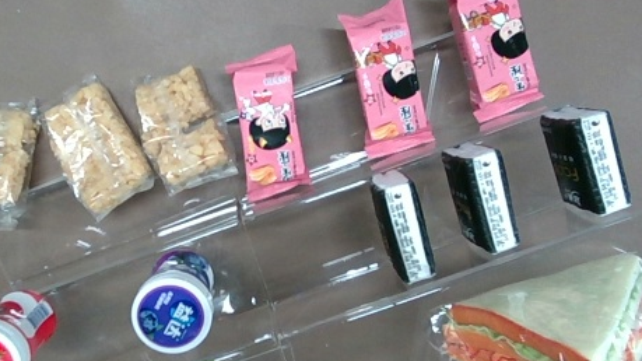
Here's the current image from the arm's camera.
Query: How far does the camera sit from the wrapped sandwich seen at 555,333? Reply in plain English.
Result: 30.4 centimeters, roughly.
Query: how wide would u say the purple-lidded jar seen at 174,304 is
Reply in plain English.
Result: Somewhere near 5.3 centimeters.
